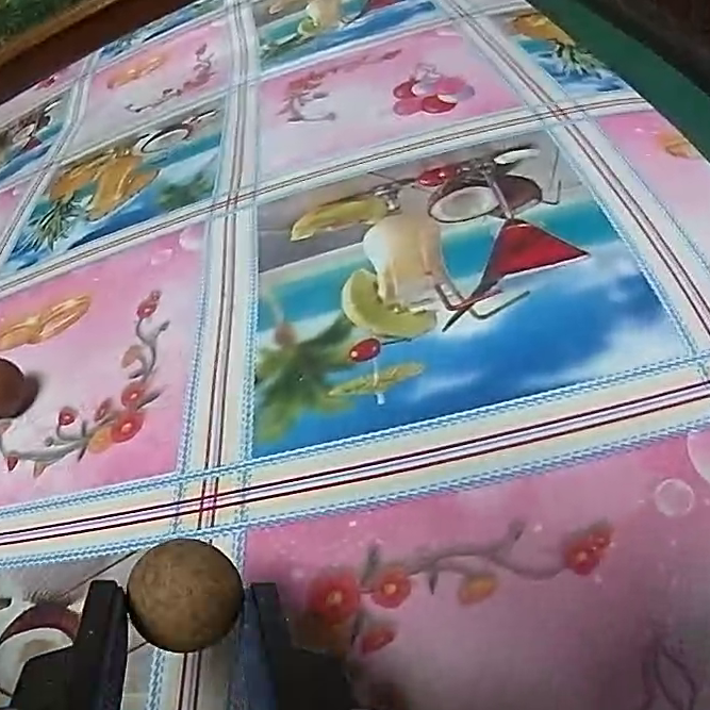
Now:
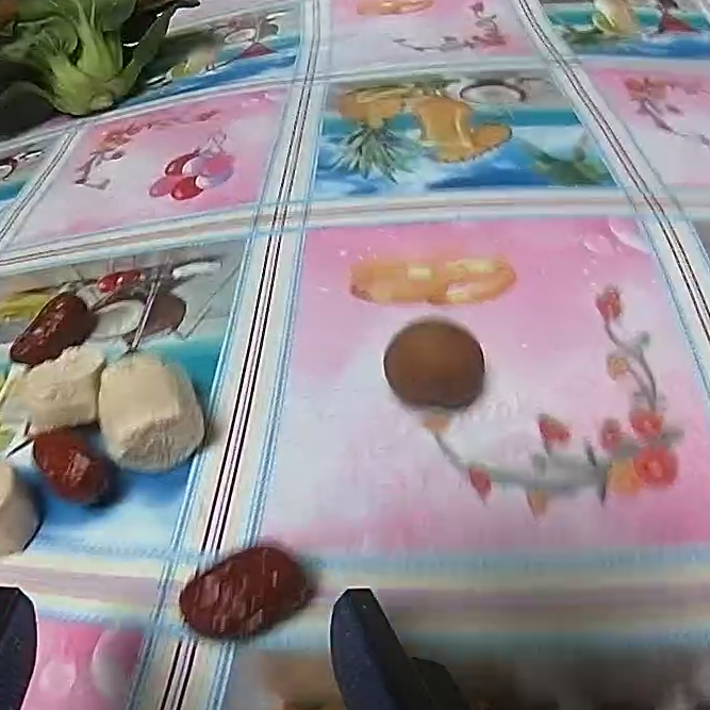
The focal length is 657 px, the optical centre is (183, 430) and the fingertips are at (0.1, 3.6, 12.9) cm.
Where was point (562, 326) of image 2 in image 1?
[106, 334]
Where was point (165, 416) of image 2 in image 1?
out of view
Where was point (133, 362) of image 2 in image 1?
out of view
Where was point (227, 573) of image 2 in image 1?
out of view
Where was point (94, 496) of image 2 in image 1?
out of view
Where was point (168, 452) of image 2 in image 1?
out of view
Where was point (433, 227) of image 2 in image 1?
[57, 280]
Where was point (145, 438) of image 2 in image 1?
out of view
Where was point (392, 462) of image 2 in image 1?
out of view
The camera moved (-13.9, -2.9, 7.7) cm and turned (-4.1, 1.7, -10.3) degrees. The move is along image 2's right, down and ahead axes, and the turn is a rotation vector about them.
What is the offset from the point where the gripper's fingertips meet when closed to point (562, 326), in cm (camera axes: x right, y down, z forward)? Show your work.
Same point in image 1: (106, 334)
Lens distortion: too large to triangulate
Depth ≈ 16.7 cm
Right of the camera ≈ 11.1 cm
Down from the camera ≈ -3.0 cm
Offset = (right, down, depth) − fingertips = (11.1, -3.0, 16.7) − (0.1, 3.6, 12.9) = (11.0, -6.6, 3.8) cm
Between the fingers? no
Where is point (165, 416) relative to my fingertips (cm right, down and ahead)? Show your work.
Same point in image 1: out of view, so can't triangulate
Depth ≈ 16.5 cm
Right of the camera = (x − centre x) × depth ÷ focal length = (165 − 183) × 16.5 ÷ 657 = -0.5 cm
Down from the camera = (y − centre y) × depth ÷ focal length = (416 − 430) × 16.5 ÷ 657 = -0.4 cm
Offset = (right, down, depth) − fingertips = (-0.5, -0.4, 16.5) − (0.1, 3.6, 12.9) = (-0.6, -4.0, 3.6) cm
Between the fingers? no
